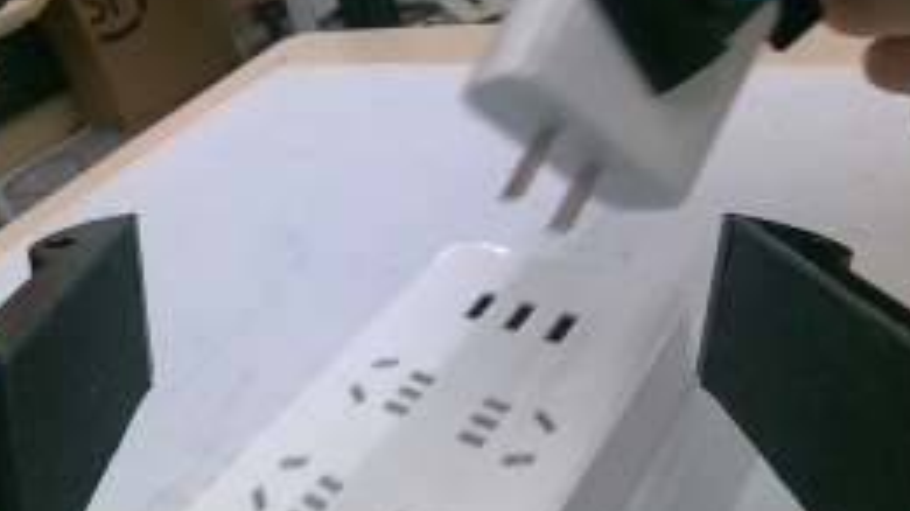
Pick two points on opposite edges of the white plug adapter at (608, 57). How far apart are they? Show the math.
Actual span ~ 4.8 cm
Edge pixels: (514, 5), (722, 120)
Span in the image = sqrt((722 - 514)**2 + (120 - 5)**2) = 238 px
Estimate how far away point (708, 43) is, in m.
0.138
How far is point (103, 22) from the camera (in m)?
2.442
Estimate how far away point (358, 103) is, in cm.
48.2
